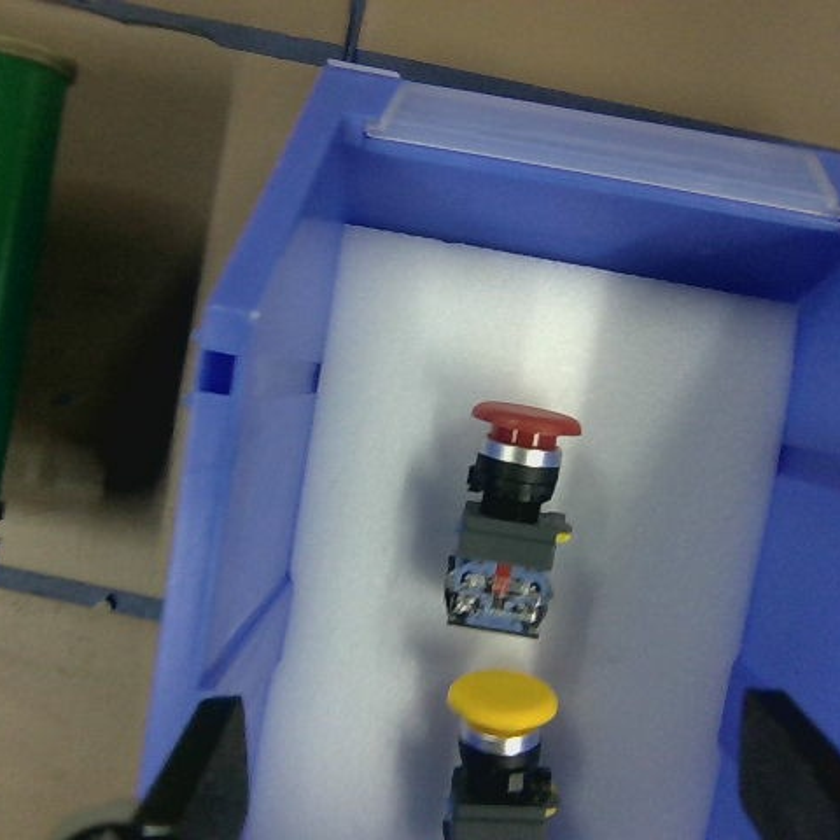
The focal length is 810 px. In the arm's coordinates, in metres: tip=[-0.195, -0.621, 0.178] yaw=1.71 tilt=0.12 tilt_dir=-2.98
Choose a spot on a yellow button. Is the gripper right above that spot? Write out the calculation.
Yellow button: at (504, 704)
Where the gripper would land: (468, 599)
Gap right in the image ≈ 0.012 m
Gap up in the image ≈ -0.038 m
Image right, in the arm's axes = (cos(yaw), sin(yaw)) = (cos(1.71), sin(1.71)) = (-0.139, 0.990)
Image up, in the arm's axes = (-sin(yaw), cos(yaw)) = (-0.990, -0.139)
Move = gap right · image right + gap up · image up = 0.012 · (-0.139, 0.990) + (-0.038) · (-0.990, -0.139) = (0.036, 0.017) m
New position = tip + move = (-0.195, -0.621) + (0.036, 0.017) = (-0.159, -0.604) m
Length of the move = √(0.036² + 0.017²) = 0.040 m
Lined up (within 0.02 m)? 0.040 ≥ 0.02, so no
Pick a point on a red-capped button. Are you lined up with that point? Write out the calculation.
Red-capped button: at (527, 427)
Where the gripper would land: (468, 599)
Gap right in the image ≈ 0.019 m
Gap up in the image ≈ 0.057 m
Image right, in the arm's axes = (cos(yaw), sin(yaw)) = (cos(1.71), sin(1.71)) = (-0.139, 0.990)
Image up, in the arm's axes = (-sin(yaw), cos(yaw)) = (-0.990, -0.139)
Move = gap right · image right + gap up · image up = 0.019 · (-0.139, 0.990) + 0.057 · (-0.990, -0.139) = (-0.059, 0.011) m
New position = tip + move = (-0.195, -0.621) + (-0.059, 0.011) = (-0.254, -0.610) m
Length of the move = √((-0.059)² + 0.011²) = 0.060 m
Lined up (within 0.02 m)? 0.060 ≥ 0.02, so no
